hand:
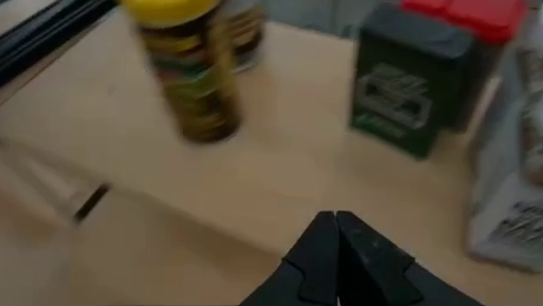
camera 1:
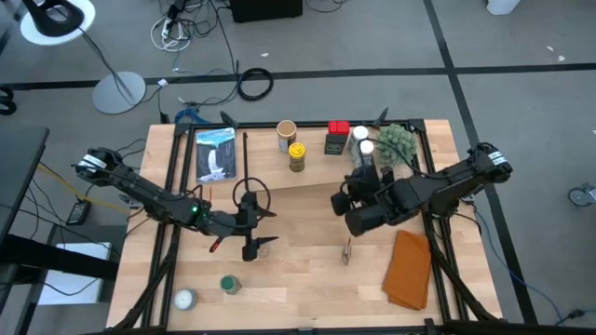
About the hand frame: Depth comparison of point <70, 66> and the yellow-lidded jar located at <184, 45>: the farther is point <70, 66>.
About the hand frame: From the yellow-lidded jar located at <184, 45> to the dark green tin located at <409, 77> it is 0.12 m.
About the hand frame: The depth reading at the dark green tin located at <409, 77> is 0.21 m.
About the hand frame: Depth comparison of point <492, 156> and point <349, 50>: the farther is point <349, 50>.
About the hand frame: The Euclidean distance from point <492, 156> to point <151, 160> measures 0.21 m.
